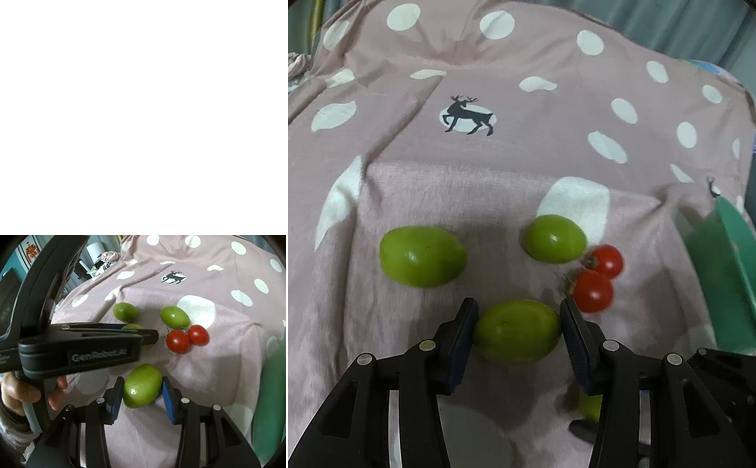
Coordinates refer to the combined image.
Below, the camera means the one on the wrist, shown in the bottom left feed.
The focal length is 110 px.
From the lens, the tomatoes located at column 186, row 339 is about 5.0in away.
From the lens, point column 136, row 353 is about 2.9in away.
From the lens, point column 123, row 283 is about 11.7in away.
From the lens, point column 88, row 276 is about 37.9in away.
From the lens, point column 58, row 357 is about 1.7in away.
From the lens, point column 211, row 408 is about 2.5in away.
